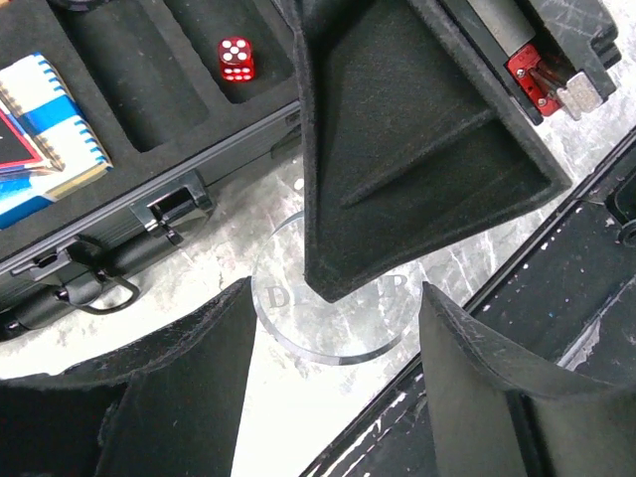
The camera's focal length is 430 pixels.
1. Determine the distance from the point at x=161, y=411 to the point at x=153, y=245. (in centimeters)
roughly 19.2 centimeters
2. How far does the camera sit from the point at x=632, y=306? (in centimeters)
roughly 27.7 centimeters
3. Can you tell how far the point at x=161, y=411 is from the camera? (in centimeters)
roughly 7.3 centimeters
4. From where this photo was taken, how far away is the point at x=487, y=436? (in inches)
roughly 2.7 inches
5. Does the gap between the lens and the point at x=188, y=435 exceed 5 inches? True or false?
false
